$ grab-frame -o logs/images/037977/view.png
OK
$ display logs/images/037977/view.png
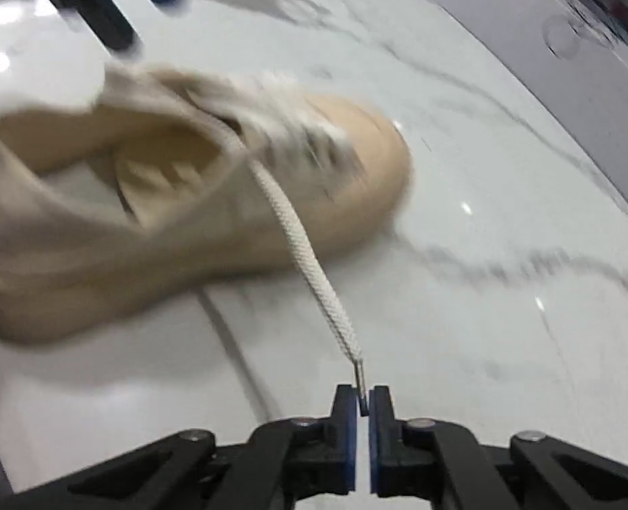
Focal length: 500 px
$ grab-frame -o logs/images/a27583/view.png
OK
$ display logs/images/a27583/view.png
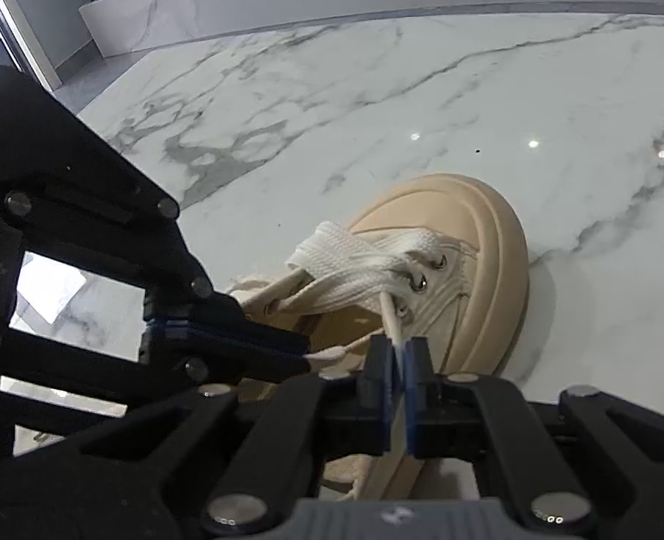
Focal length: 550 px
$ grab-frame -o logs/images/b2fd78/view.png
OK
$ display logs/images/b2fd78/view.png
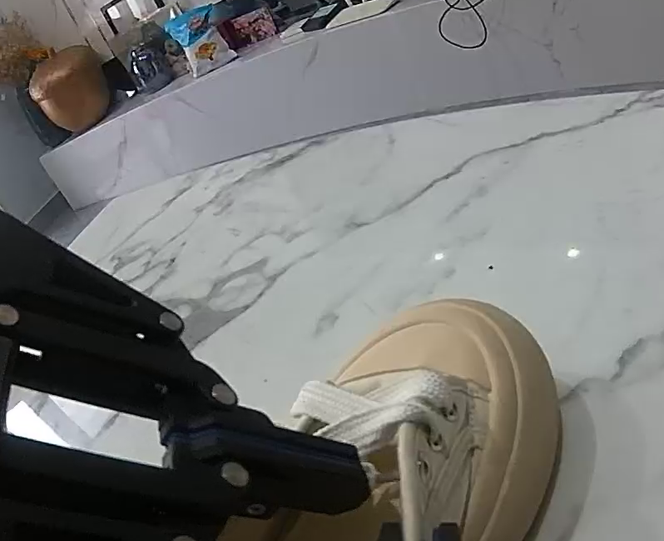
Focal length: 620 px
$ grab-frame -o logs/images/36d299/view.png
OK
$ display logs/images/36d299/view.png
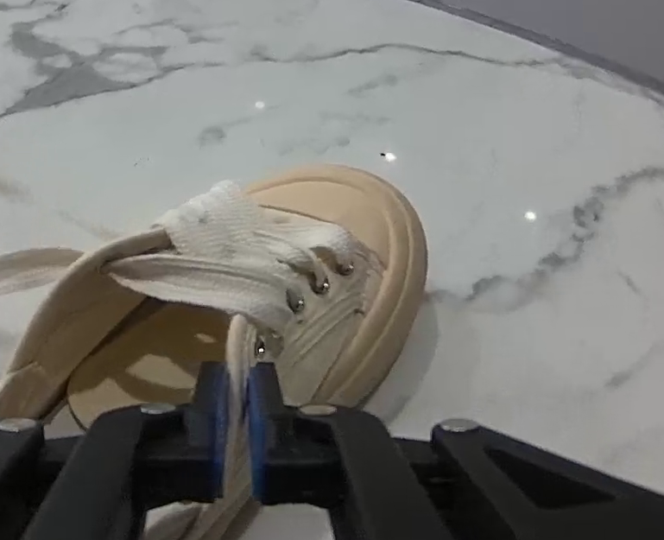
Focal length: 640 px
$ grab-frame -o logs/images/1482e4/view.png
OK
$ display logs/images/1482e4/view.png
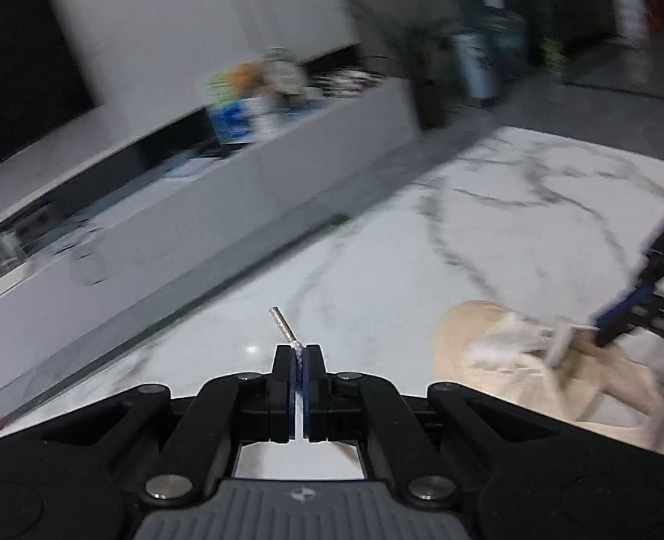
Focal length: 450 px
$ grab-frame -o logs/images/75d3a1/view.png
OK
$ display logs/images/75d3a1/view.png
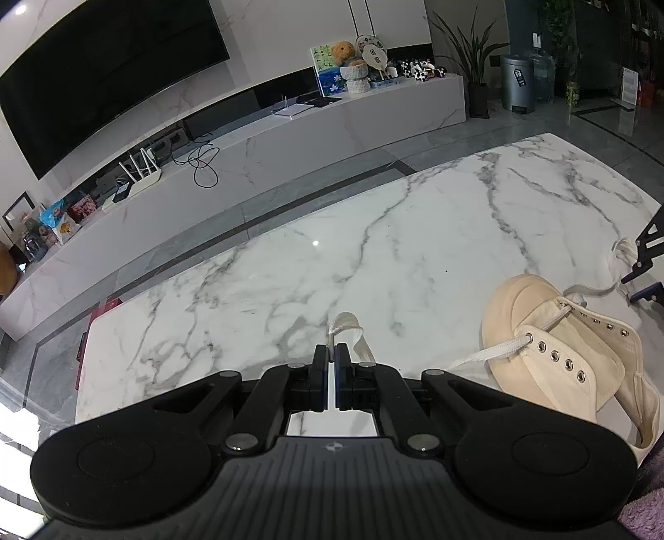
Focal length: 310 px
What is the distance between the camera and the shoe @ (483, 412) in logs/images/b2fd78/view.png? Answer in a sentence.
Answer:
Relative to the camera, the shoe @ (483, 412) in logs/images/b2fd78/view.png sits at a depth of 0.208 meters.
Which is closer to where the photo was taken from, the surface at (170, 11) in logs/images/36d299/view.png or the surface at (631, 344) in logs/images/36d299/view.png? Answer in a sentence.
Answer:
When the surface at (170, 11) in logs/images/36d299/view.png and the surface at (631, 344) in logs/images/36d299/view.png are compared by distance to the camera, the closer is the surface at (631, 344) in logs/images/36d299/view.png.
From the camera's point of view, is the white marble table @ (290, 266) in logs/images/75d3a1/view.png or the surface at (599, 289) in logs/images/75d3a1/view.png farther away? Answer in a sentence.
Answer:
Comparing how far the surface at (599, 289) in logs/images/75d3a1/view.png and the white marble table @ (290, 266) in logs/images/75d3a1/view.png are from the camera, the farther is the white marble table @ (290, 266) in logs/images/75d3a1/view.png.
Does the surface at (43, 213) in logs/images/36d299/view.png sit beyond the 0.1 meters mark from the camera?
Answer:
Yes.
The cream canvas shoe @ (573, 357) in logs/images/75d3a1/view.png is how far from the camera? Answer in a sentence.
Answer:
The z-distance from the camera to the cream canvas shoe @ (573, 357) in logs/images/75d3a1/view.png is 0.181 meters.
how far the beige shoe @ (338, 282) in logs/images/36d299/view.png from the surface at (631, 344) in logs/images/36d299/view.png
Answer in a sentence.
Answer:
The straight-line distance between the beige shoe @ (338, 282) in logs/images/36d299/view.png and the surface at (631, 344) in logs/images/36d299/view.png is 0.182 meters.
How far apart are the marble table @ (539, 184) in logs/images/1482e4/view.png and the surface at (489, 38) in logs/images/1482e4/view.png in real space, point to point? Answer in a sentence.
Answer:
Taking depth into account, the marble table @ (539, 184) in logs/images/1482e4/view.png and the surface at (489, 38) in logs/images/1482e4/view.png are 1.771 meters apart.
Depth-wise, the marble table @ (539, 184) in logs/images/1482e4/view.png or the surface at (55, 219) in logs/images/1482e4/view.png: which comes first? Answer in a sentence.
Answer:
Of the marble table @ (539, 184) in logs/images/1482e4/view.png and the surface at (55, 219) in logs/images/1482e4/view.png, the camera is closer to the marble table @ (539, 184) in logs/images/1482e4/view.png.
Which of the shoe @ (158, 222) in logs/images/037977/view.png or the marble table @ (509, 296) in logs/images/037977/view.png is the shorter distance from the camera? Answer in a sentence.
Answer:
From the camera's viewpoint, the closer of the shoe @ (158, 222) in logs/images/037977/view.png and the marble table @ (509, 296) in logs/images/037977/view.png is the shoe.
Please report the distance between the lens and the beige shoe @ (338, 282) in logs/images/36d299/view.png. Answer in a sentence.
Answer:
The beige shoe @ (338, 282) in logs/images/36d299/view.png appears at a camera distance of 0.223 meters.
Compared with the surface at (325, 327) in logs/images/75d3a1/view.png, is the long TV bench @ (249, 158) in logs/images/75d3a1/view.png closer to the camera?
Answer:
No.
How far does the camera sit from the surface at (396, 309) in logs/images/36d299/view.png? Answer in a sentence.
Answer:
The distance from the camera to the surface at (396, 309) in logs/images/36d299/view.png is 0.253 meters.
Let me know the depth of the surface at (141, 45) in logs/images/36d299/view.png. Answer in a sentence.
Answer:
The distance between the camera and the surface at (141, 45) in logs/images/36d299/view.png comes out to 0.460 meters.
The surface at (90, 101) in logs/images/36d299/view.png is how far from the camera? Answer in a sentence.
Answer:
The distance from the camera to the surface at (90, 101) in logs/images/36d299/view.png is 0.404 meters.
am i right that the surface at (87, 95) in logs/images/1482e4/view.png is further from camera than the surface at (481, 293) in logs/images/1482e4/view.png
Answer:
Yes.
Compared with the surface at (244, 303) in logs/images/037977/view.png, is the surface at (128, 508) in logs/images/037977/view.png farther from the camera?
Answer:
No.
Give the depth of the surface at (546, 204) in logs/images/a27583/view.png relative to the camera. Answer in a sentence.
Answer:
From the lens, the surface at (546, 204) in logs/images/a27583/view.png is about 0.315 meters away.
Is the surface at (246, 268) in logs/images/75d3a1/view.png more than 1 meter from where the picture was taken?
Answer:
No.
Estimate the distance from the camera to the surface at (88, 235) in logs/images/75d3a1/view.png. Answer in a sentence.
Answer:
Along the camera's viewing axis, the surface at (88, 235) in logs/images/75d3a1/view.png is 1.239 meters out.
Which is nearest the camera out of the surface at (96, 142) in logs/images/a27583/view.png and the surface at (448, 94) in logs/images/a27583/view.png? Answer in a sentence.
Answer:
For the surface at (96, 142) in logs/images/a27583/view.png versus the surface at (448, 94) in logs/images/a27583/view.png, closer to the camera is the surface at (96, 142) in logs/images/a27583/view.png.
